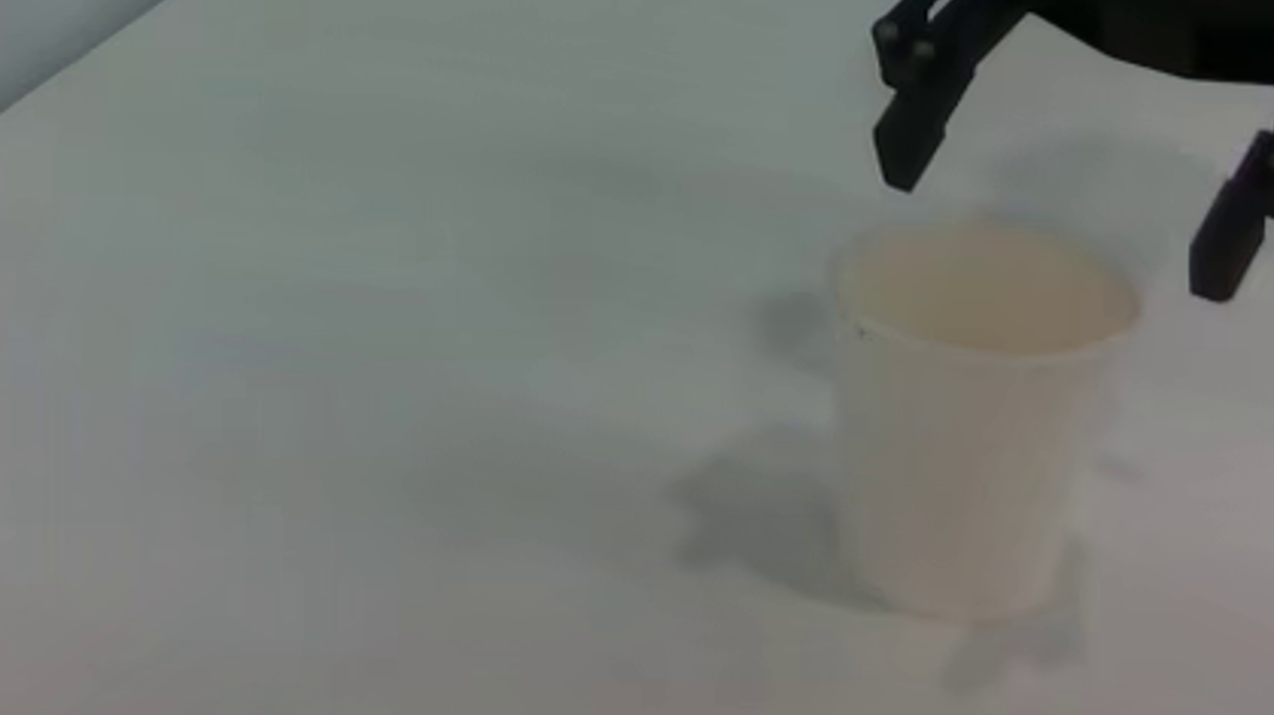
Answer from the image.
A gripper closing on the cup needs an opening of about 63 millimetres.
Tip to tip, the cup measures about 100 millimetres.
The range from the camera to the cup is 422 millimetres.
